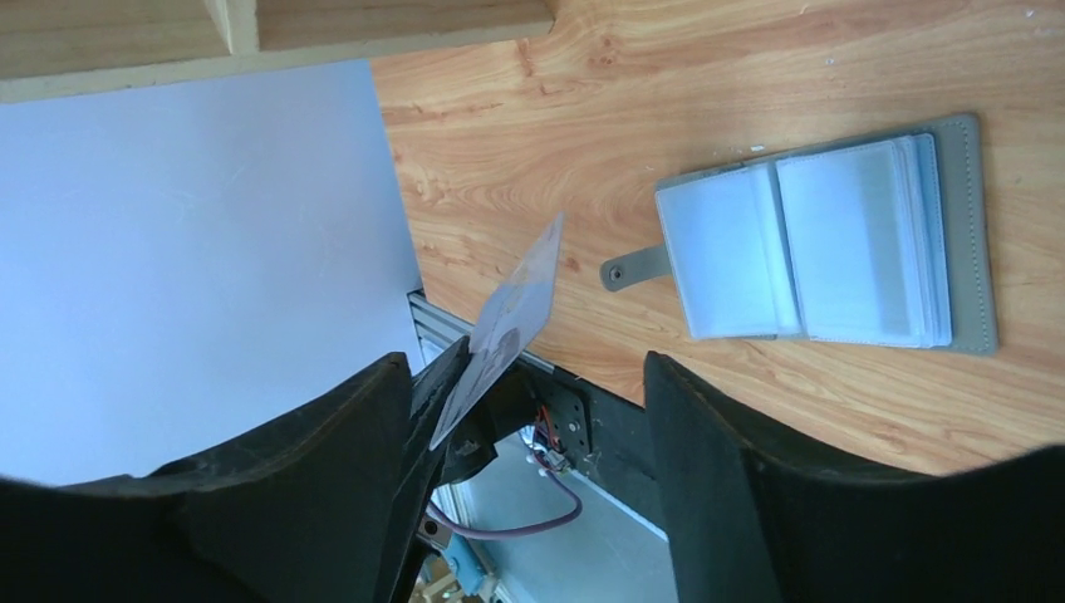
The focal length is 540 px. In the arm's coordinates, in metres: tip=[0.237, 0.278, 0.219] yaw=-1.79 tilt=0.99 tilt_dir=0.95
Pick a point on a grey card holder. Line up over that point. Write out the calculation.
Grey card holder: at (644, 264)
Going straight down, the gripper lands at: (860, 207)
Error right in the picture ≈ -0.114 m
Error up in the picture ≈ -0.073 m
Picture right, in the arm's axes = (cos(yaw), sin(yaw)) = (cos(-1.79), sin(-1.79)) = (-0.217, -0.976)
Picture up, in the arm's axes = (-sin(yaw), cos(yaw)) = (0.976, -0.217)
Move = error right × picture right + error up × picture up = -0.114 × (-0.217, -0.976) + (-0.073) × (0.976, -0.217) = (-0.047, 0.127) m
Target = tip + move = (0.237, 0.278) + (-0.047, 0.127) = (0.190, 0.405) m
Distance to move = √((-0.047)² + 0.127²) = 0.135 m
Lined up to begin with (within 0.02 m)? 0.135 ≥ 0.02, so no
